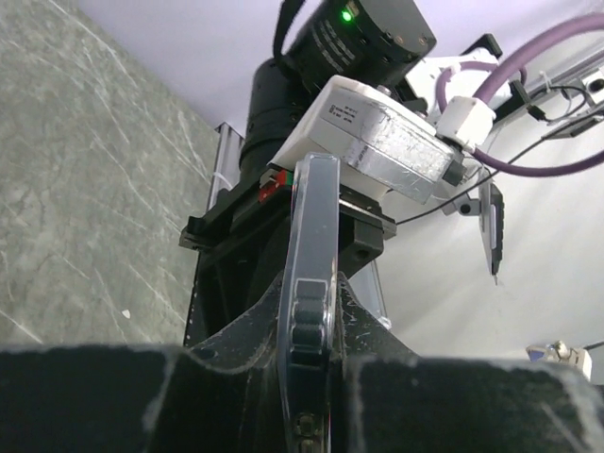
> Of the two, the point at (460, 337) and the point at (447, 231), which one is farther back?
the point at (460, 337)
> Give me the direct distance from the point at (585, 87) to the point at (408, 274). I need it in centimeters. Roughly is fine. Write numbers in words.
eighty-three centimetres
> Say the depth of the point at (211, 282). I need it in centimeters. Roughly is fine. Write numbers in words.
twenty-three centimetres
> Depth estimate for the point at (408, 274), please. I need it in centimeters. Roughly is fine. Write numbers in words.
one hundred forty-one centimetres
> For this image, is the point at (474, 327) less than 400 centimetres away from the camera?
yes
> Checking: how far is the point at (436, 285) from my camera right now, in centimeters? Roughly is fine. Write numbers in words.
one hundred forty-seven centimetres
